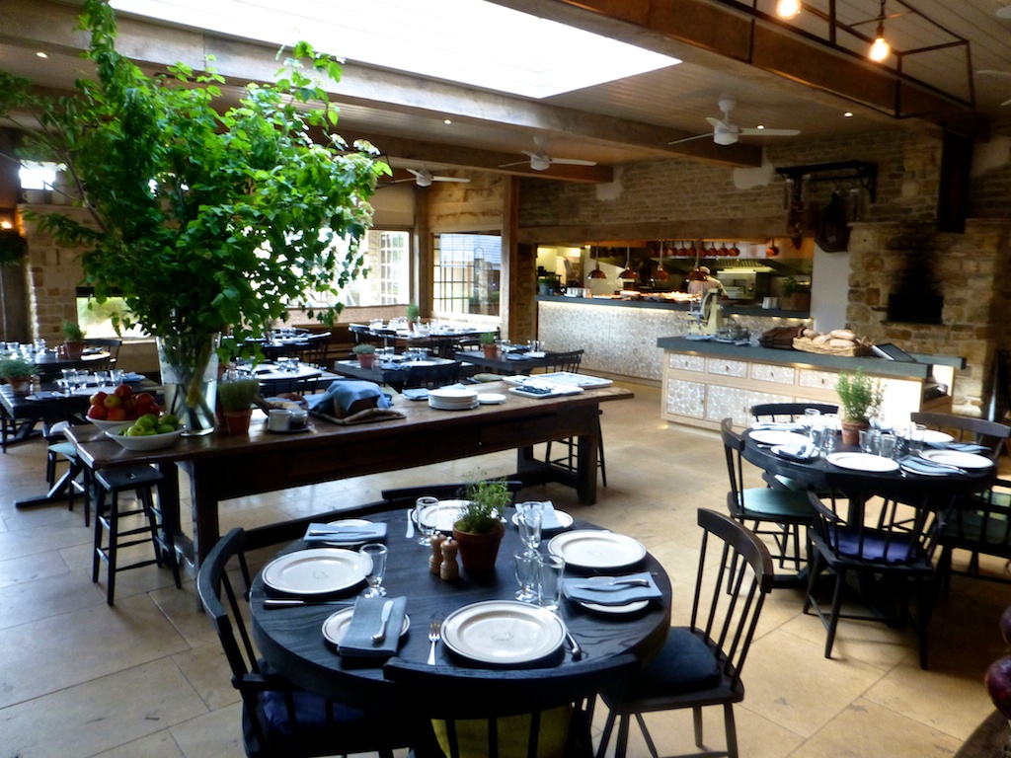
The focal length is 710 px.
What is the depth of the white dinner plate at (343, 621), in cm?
187.6
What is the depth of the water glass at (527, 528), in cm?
215.0
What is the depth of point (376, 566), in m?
2.064
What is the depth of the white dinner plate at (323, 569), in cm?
217.2
